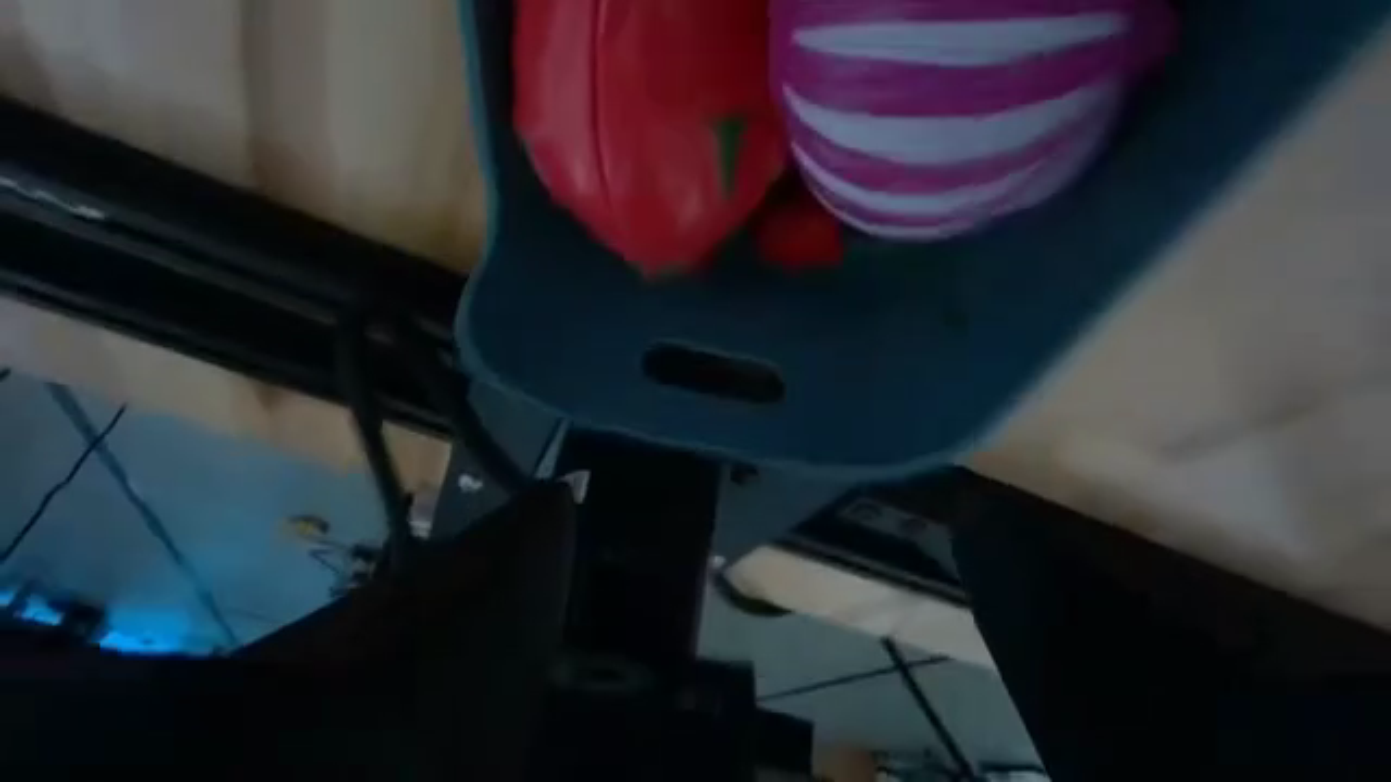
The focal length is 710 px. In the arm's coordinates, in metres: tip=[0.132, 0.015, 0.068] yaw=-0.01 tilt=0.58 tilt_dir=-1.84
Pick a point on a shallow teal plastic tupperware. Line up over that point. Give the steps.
Shallow teal plastic tupperware: pixel (909, 339)
Spot straight below the gripper: (800, 233)
Gap right in the image ≈ 0.026 m
Gap up in the image ≈ -0.013 m
Image right, in the arm's axes = (cos(yaw), sin(yaw)) = (cos(-0.01), sin(-0.01)) = (1.000, -0.010)
Image up, in the arm's axes = (-sin(yaw), cos(yaw)) = (0.010, 1.000)
Move = gap right × image right + gap up × image up = 0.026 × (1.000, -0.010) + (-0.013) × (0.010, 1.000) = (0.026, -0.013) m
New position = tip + move = (0.132, 0.015) + (0.026, -0.013) = (0.158, 0.002) m
Distance to move = √(0.026² + (-0.013)²) = 0.029 m
Lined up before the move (within 0.02 m)? 0.029 ≥ 0.02, so no
